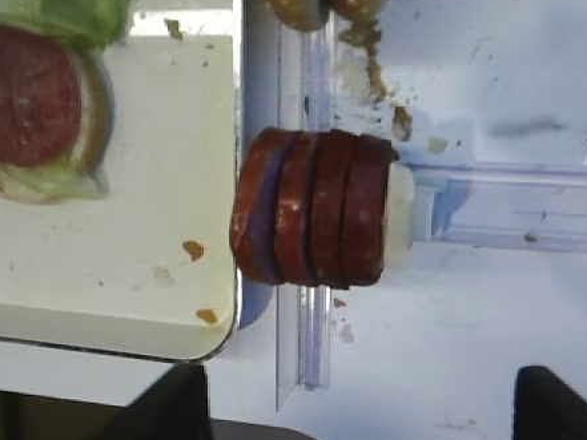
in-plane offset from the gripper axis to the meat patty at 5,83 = 15.4 cm to the left; 3.1 cm up
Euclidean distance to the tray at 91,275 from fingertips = 24.7 cm
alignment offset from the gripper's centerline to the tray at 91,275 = 13.4 cm to the left; 6.4 cm down
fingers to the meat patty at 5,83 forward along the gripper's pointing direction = 19.3 cm
